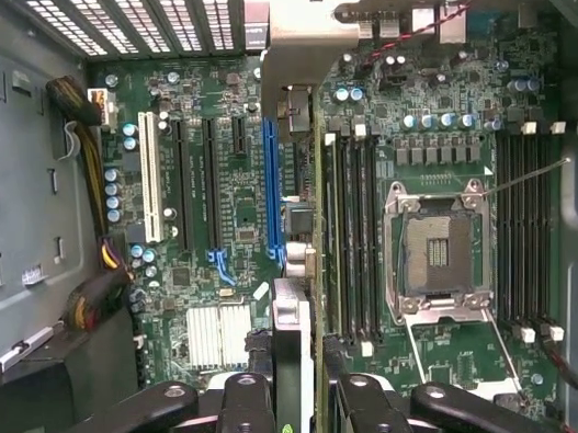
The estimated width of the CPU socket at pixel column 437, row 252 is 0.078 metres.
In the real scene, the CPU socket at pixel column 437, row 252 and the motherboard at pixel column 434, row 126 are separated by 0.089 metres, point to point.
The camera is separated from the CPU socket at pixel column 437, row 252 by 0.306 metres.
